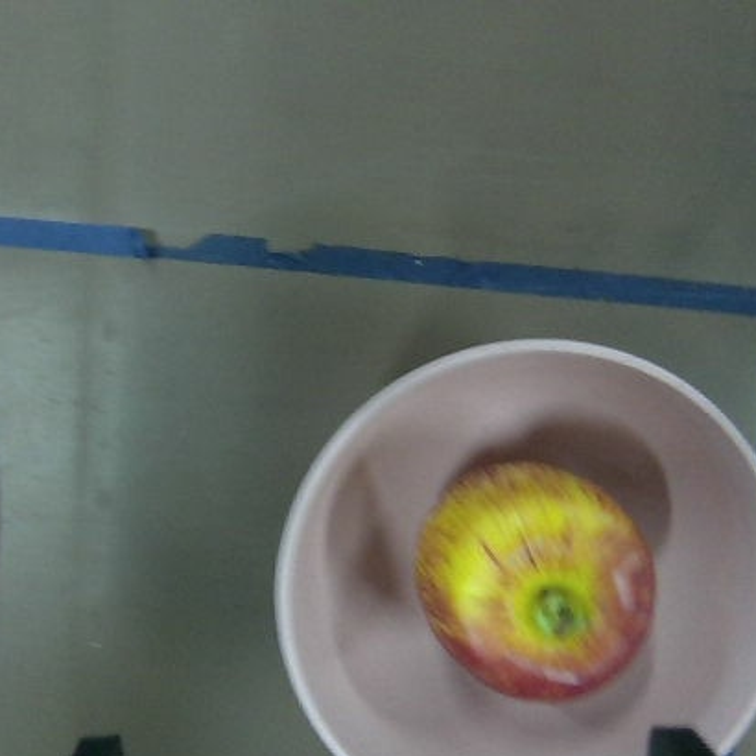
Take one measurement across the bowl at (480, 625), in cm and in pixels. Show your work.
True size ≈ 15.4 cm
Edge pixels: (323, 741), (739, 436)
Apparent size = √((739 - 323)² + (741 - 436)²) = 516 px
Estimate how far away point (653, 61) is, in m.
0.289
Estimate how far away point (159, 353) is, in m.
0.303
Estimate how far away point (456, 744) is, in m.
0.294
